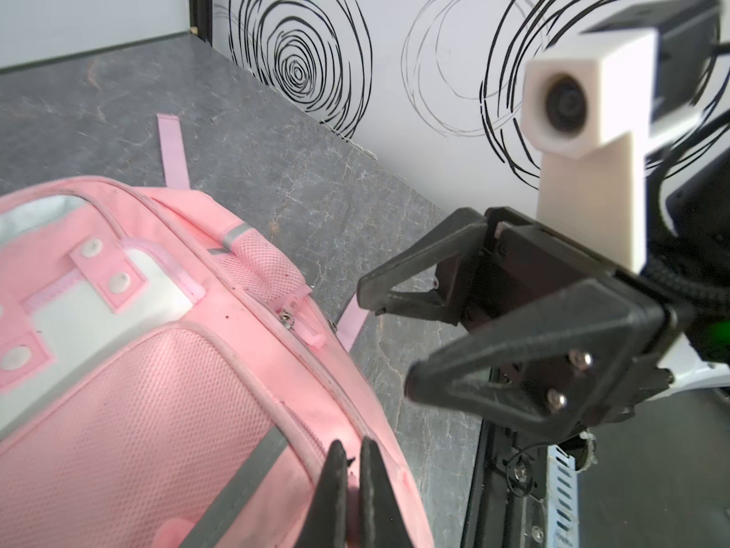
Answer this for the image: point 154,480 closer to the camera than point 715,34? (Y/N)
N
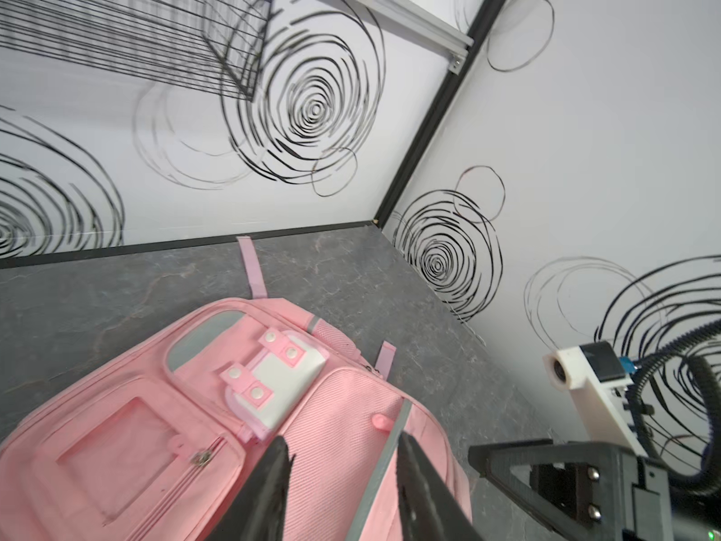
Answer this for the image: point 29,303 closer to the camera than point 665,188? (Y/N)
Y
